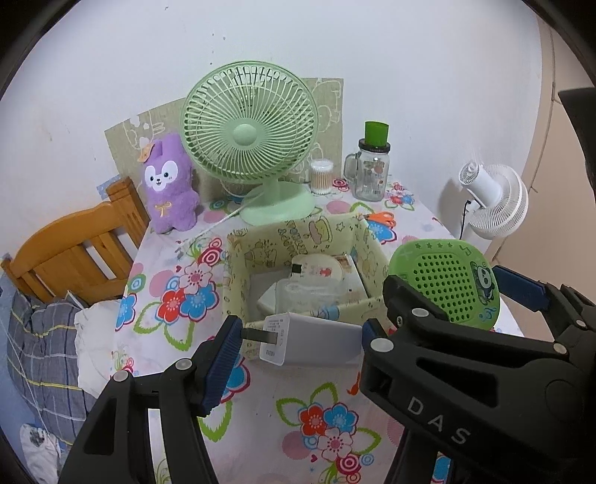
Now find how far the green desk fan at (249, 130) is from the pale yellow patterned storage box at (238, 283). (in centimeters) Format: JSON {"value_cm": 21}
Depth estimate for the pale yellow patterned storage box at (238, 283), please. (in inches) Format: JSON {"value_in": 11}
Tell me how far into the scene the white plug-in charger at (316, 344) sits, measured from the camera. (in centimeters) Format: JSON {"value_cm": 10}
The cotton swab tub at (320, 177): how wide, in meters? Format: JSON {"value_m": 0.06}
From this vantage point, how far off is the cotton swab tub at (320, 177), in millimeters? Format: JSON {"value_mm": 521}
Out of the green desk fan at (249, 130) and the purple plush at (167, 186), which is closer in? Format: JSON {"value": "green desk fan"}
